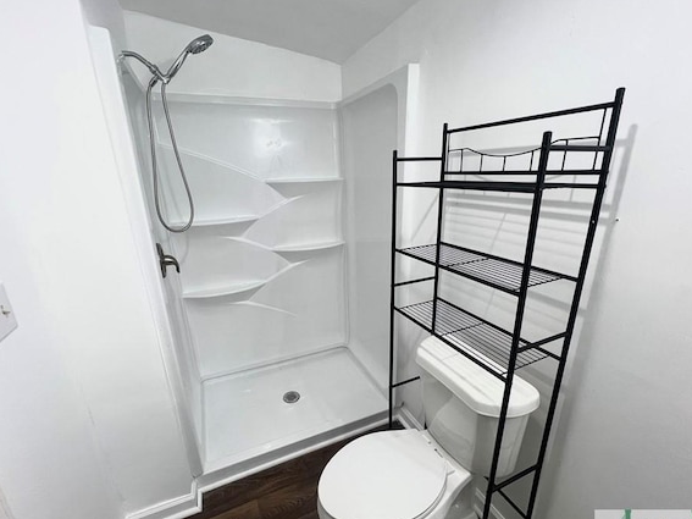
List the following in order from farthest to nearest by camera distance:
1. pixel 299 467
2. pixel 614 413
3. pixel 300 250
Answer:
pixel 300 250, pixel 299 467, pixel 614 413

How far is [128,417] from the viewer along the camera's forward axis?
119 cm

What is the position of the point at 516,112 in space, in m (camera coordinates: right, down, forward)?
(0.51, -0.43, 1.04)

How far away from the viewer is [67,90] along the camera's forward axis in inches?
36.0

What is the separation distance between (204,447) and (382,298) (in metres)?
1.22

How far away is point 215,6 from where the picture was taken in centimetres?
150

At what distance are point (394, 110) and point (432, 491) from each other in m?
1.58

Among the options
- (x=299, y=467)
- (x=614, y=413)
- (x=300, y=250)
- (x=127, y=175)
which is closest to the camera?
(x=614, y=413)

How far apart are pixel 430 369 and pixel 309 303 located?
4.52 ft

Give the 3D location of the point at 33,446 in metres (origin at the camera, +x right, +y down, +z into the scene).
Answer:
(-0.77, 0.46, 0.79)

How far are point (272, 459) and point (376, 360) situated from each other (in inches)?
33.5

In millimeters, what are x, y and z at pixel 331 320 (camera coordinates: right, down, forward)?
(-113, 460, 2509)

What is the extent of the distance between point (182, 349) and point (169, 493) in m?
0.61

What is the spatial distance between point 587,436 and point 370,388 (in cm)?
128

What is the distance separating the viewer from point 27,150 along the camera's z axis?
0.90 m

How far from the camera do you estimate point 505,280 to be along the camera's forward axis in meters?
0.99

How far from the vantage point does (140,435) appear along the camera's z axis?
1.24m

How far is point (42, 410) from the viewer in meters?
0.85

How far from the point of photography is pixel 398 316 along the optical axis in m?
1.77

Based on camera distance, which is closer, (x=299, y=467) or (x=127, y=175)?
(x=127, y=175)

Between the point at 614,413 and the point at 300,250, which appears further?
the point at 300,250

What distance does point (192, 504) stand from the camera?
1430 millimetres
